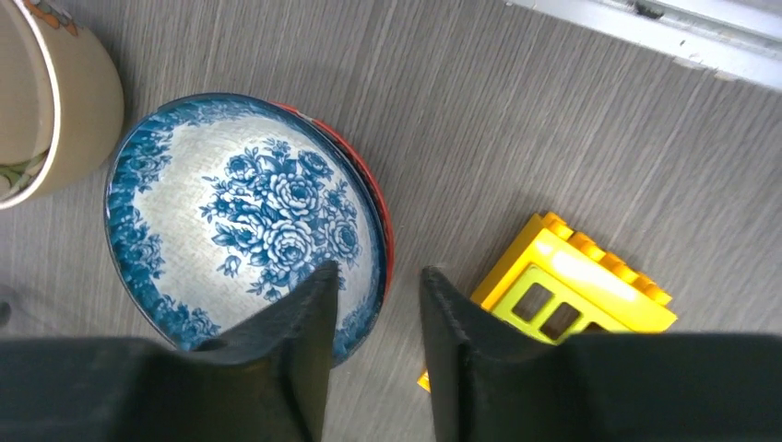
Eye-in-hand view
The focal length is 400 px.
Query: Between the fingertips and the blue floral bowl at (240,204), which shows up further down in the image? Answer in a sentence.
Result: The fingertips are further down in the image.
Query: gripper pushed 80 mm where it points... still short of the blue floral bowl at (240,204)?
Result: No.
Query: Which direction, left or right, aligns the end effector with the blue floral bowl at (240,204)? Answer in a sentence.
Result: The lateral correction needed for the blue floral bowl at (240,204) is to the left.
